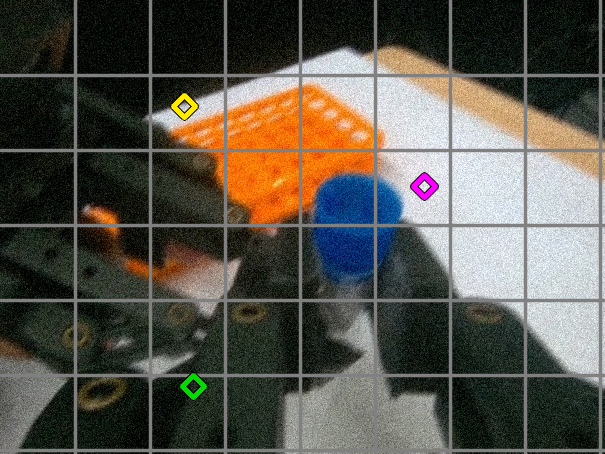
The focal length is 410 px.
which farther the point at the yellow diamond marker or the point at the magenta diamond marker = The point at the yellow diamond marker.
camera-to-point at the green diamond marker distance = 0.05 meters.
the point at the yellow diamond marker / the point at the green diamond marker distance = 0.50 meters.
